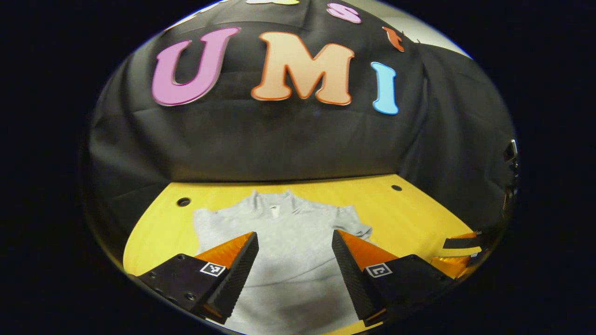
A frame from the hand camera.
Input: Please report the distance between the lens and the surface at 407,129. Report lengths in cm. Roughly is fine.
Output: It's about 53 centimeters away.
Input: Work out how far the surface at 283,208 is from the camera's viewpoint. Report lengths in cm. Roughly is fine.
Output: Estimated at 39 centimeters.
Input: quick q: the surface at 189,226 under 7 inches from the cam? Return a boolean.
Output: False
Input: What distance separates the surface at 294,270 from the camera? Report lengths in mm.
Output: Approximately 217 millimeters.
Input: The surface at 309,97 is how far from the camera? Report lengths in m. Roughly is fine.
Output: The surface at 309,97 sits about 0.40 meters away.
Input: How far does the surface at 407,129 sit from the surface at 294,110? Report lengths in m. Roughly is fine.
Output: Roughly 0.53 meters.
